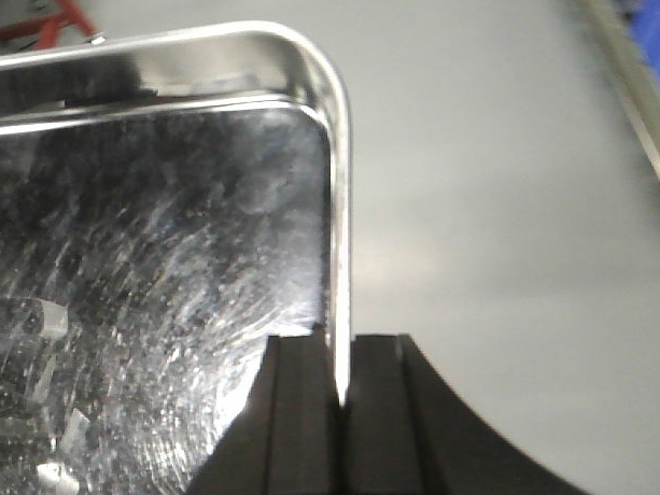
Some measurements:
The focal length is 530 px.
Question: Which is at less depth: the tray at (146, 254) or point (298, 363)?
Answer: Point (298, 363)

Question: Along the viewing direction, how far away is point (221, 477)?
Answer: 79 millimeters

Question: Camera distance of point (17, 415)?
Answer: 172 millimeters

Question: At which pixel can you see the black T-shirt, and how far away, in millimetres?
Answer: No black T-shirt in view

